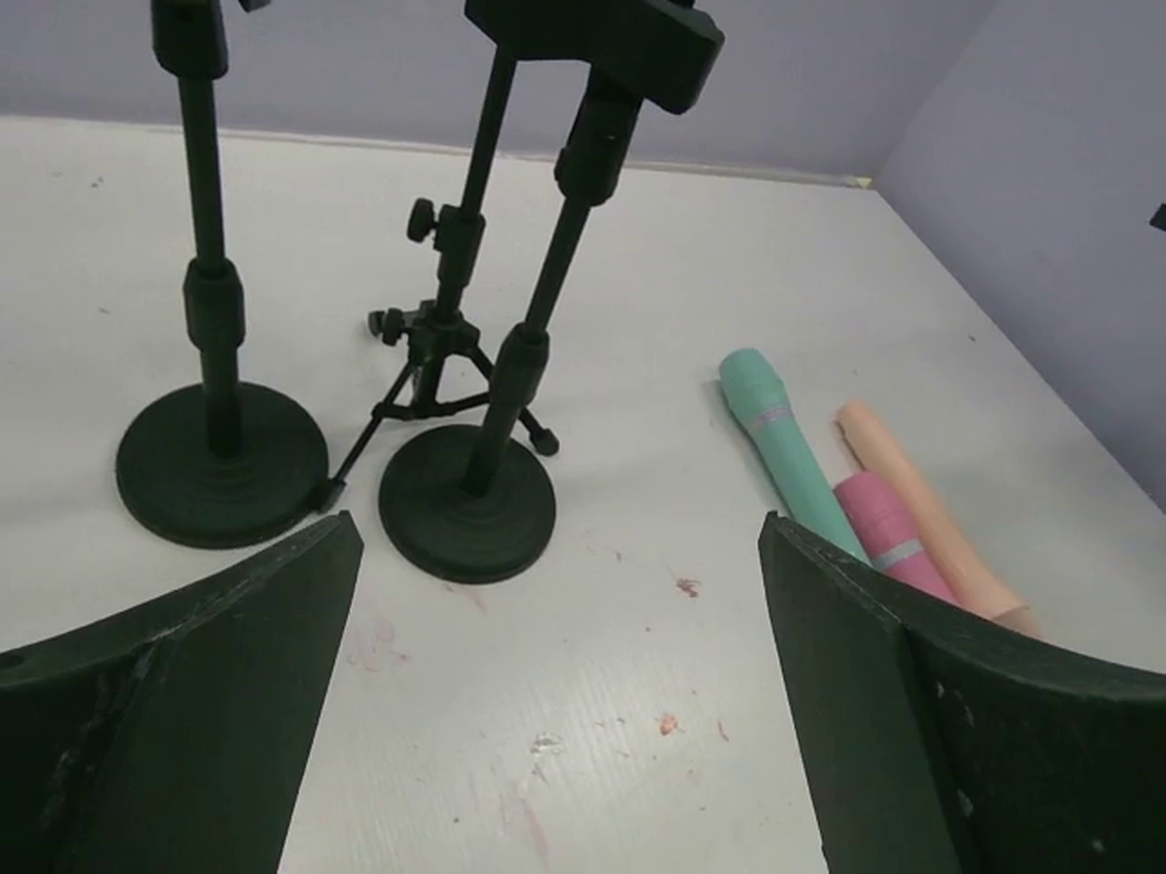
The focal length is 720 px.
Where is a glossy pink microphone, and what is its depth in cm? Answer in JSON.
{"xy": [877, 510], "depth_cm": 51.1}
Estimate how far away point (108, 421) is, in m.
0.404
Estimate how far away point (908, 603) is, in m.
0.096
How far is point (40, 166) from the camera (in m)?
0.504
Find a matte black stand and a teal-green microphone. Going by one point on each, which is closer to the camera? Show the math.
Matte black stand: pixel (225, 459), depth ≈ 39.3 cm
Teal-green microphone: pixel (755, 390), depth ≈ 55.2 cm
Depths: 39.3 < 55.2
Closer to the camera: matte black stand
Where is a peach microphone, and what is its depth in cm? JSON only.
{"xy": [973, 583], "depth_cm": 50.2}
